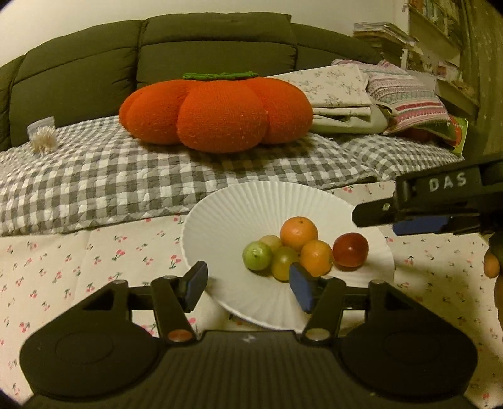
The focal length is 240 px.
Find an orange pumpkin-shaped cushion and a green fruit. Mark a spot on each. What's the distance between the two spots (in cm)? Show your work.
Orange pumpkin-shaped cushion: pixel (220, 115), depth ≈ 28.1 cm
Green fruit: pixel (257, 254), depth ≈ 20.1 cm
Offset across the image ≈ 16.5 cm
Depth offset = 28.1 - 20.1 = 8.0 cm
Distance = √(offset across the image² + depth offset²) = √(16.5² + 8.0²) = 18.3 cm
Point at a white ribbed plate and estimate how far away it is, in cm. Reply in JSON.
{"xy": [236, 215], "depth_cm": 25.9}
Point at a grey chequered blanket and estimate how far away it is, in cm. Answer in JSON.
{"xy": [100, 178], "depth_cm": 27.3}
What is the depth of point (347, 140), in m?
0.540
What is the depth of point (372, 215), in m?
0.139
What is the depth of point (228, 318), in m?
0.179
